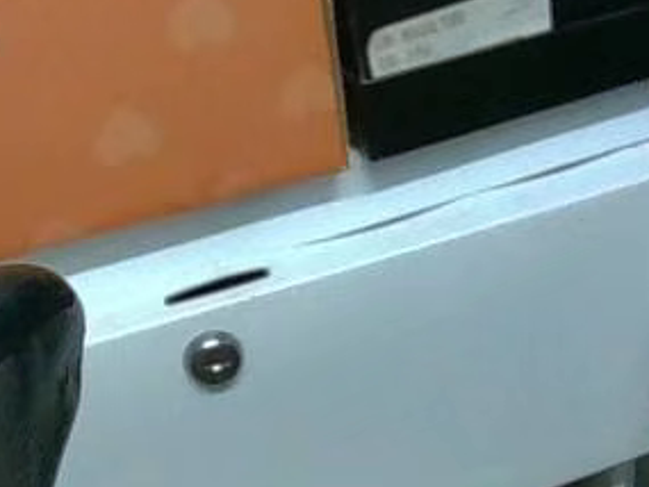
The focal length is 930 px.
camera to the point at (185, 383) distance pls
12.9 in

How far off is the point at (144, 30) from whoever took this picture?
11.2 in

Which is nearer to us in this shot, the point at (481, 37) or the point at (602, 308)?
the point at (481, 37)

If you measured straight from the point at (463, 454) to the point at (294, 185) with a ruler, what would you get?
5.4 in

